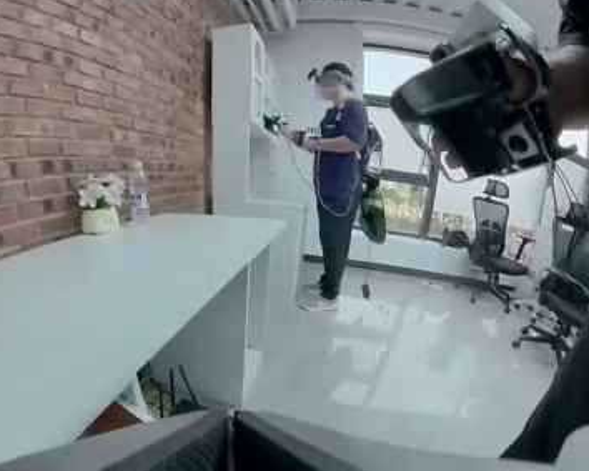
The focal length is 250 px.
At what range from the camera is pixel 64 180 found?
0.59m

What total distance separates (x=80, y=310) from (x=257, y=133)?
190.5cm

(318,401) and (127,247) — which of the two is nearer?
(127,247)

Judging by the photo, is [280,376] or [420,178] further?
[420,178]

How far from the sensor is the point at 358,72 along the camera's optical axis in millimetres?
2810

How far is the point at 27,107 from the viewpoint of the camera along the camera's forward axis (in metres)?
0.43

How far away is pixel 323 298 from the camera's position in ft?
6.90

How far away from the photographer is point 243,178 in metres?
1.62

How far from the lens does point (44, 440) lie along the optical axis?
73 mm

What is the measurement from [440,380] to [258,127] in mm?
1964

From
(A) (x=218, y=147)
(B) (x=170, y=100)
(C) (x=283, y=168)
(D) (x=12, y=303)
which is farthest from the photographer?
(C) (x=283, y=168)

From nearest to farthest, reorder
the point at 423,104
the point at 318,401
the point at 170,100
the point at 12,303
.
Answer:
1. the point at 423,104
2. the point at 12,303
3. the point at 318,401
4. the point at 170,100

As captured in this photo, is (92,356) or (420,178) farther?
(420,178)

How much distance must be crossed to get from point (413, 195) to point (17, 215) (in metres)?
3.66

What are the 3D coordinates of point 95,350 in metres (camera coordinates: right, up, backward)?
(-0.187, -0.104, -0.172)

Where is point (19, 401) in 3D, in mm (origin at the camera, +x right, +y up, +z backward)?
(-205, -118, -89)

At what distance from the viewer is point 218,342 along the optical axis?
2.666ft

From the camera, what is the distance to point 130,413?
224 millimetres

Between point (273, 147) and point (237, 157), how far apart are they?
39.16 inches

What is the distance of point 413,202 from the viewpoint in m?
3.30

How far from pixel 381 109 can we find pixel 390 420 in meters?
3.26

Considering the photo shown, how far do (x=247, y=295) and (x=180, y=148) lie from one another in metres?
1.01

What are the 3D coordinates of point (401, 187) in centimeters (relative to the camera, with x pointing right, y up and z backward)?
(137.0, 63.6, -327.9)
